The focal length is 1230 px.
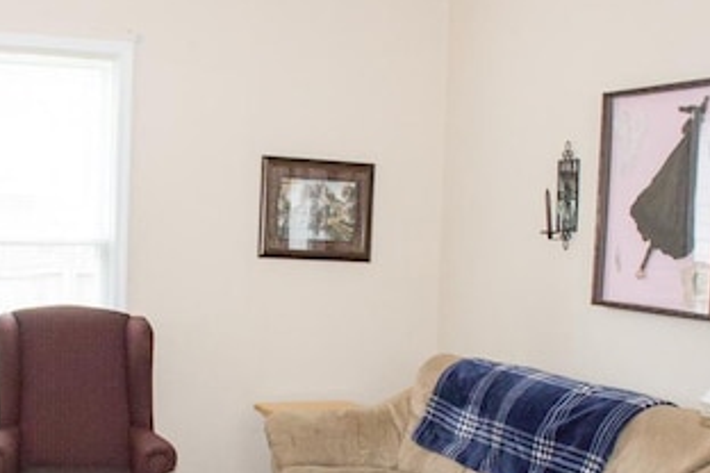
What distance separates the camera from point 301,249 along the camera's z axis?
5854 millimetres

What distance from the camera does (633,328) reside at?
4.68 m

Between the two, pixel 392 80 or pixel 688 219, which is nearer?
pixel 688 219

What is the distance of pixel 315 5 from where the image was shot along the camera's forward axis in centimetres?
588

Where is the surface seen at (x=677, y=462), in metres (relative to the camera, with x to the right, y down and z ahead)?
(0.99, 0.70, 3.82)

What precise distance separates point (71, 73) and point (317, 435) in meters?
1.99

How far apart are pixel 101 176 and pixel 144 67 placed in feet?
1.74

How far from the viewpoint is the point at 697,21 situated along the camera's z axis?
4.44 meters

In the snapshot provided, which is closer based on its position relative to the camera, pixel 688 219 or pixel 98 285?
pixel 688 219

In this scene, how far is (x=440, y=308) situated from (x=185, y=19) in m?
1.87

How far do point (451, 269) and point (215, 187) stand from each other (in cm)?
123

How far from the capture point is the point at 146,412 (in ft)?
16.9

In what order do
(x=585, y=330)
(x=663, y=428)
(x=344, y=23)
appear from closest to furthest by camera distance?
(x=663, y=428) → (x=585, y=330) → (x=344, y=23)

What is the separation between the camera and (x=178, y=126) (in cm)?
563

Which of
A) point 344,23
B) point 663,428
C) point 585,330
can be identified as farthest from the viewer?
point 344,23

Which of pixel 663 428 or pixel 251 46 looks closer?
pixel 663 428

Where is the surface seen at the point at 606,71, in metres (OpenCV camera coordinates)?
(0.97, -0.63, 4.91)

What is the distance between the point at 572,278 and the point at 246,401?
65.6 inches

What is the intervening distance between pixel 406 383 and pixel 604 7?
2105mm

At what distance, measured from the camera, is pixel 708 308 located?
4.26 metres

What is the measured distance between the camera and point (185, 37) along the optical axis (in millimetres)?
5635

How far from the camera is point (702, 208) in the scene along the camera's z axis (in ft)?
14.1

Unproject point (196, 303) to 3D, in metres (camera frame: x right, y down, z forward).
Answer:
(-0.74, 0.31, 5.67)
